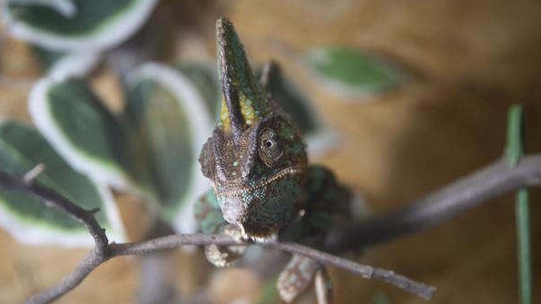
- closer to camera: the green and white leaf at (169, 137) or the chameleon at (265, 173)?
- the chameleon
- closer to camera: the spot at pixel (16, 256) or the spot at pixel (195, 1)?
- the spot at pixel (16, 256)
- The spot at pixel (206, 26) — depth?
- 15.2 in
- Give me the range from the camera to the spot at pixel (484, 186).
- 11.5 in
